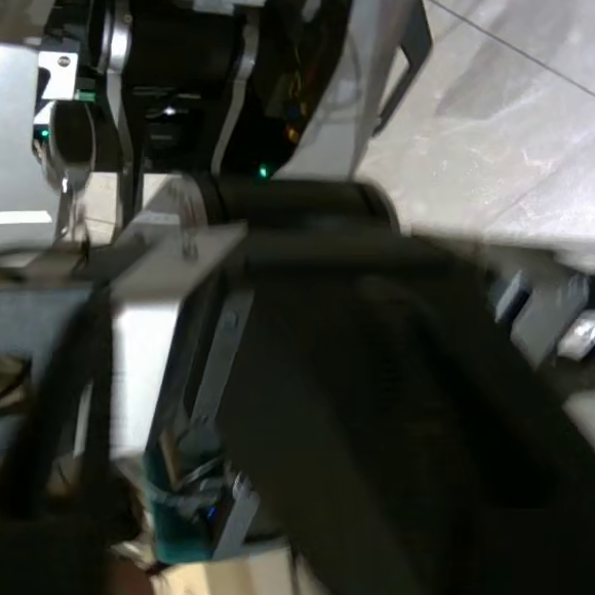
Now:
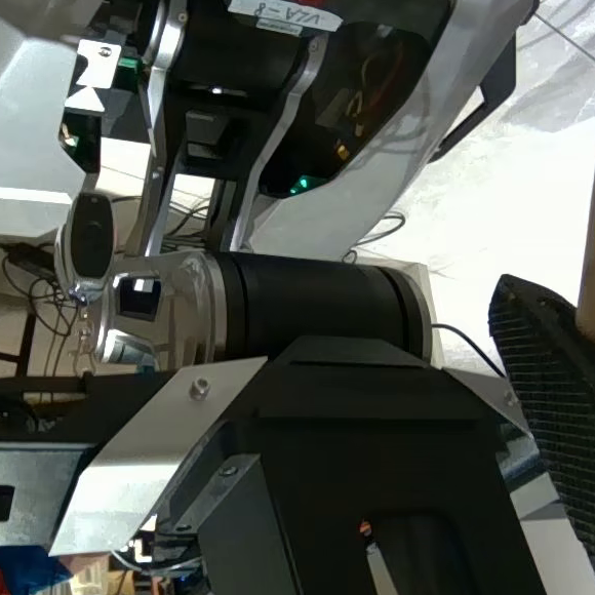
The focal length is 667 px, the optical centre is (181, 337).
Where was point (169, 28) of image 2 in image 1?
[118, 30]
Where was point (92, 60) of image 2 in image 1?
[53, 71]
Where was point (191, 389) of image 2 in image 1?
[183, 251]
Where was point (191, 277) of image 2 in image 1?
[173, 199]
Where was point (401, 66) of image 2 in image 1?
[328, 40]
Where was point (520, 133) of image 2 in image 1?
[456, 125]
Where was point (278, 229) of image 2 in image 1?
hidden
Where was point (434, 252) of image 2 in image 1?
hidden
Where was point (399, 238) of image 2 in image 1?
hidden
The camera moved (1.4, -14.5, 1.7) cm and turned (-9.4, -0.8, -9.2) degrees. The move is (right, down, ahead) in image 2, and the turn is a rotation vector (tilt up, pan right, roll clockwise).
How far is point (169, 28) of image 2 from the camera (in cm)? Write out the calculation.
Match in image 1: (118, 30)
Lens distortion: small
Corrected for the turn = (118, 30) rotated by (9.4, 0.8, 9.2) degrees = (186, -120)
Shift in y = -120 - 28 = -148 px
Pixels from centre = -120 - 337 = -457 px
Depth = (focal length * move down - pixels from centre * move ahead) / shift = (667 * (-14.5) - (-457) * 1.7) / (-148) = (-9671.5 - (-776.9)) / (-148) = -8894.6 / (-148) = 60.1 cm
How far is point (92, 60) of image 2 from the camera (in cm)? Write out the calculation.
Match in image 1: (53, 71)
Lens distortion: small
Corrected for the turn = (53, 71) rotated by (9.4, 0.8, 9.2) degrees = (109, -83)
Shift in y = -83 - 60 = -143 px
Pixels from centre = -83 - 337 = -420 px
Depth = (focal length * move down - pixels from centre * move ahead) / shift = (667 * (-14.5) - (-420) * 1.7) / (-143) = (-9671.5 - (-714)) / (-143) = -8957.5 / (-143) = 62.6 cm
